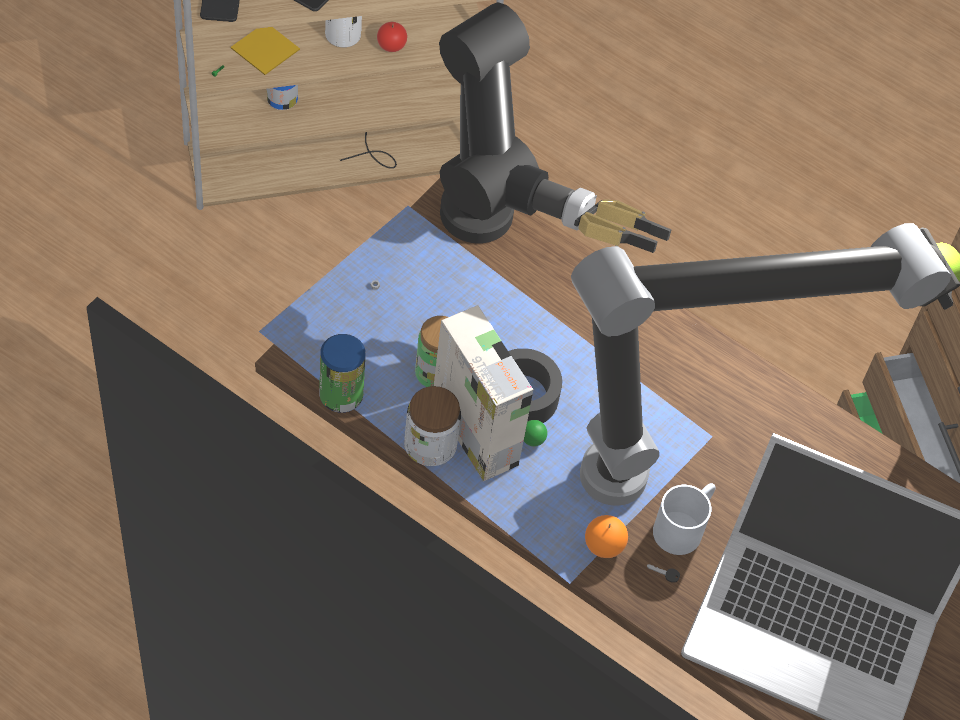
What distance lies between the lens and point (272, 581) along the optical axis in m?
2.699

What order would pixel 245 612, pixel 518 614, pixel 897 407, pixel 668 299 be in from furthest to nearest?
pixel 897 407, pixel 245 612, pixel 668 299, pixel 518 614

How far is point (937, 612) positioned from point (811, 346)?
1443 mm

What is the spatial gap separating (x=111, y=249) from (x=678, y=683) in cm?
150.9

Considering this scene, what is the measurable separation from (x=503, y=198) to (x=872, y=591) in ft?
2.551

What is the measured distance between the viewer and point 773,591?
283.8cm

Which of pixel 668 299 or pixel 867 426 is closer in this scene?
pixel 668 299

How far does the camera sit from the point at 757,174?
14.625 ft

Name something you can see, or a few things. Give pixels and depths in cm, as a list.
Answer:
- can (342, 372): 285.9 cm
- key (668, 573): 285.1 cm

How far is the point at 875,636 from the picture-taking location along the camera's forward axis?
281.2cm

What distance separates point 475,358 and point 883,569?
0.658m

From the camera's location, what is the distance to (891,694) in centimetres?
276.6

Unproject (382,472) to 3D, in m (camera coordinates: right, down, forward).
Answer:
(-0.196, 0.226, 3.962)

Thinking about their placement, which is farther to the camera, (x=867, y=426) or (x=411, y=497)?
(x=411, y=497)

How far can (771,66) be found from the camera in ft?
15.217

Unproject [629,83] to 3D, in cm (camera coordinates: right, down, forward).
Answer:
(34.7, -64.1, 457.4)

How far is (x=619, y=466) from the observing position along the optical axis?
2.807 metres

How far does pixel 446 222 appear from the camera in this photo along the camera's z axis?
10.304ft
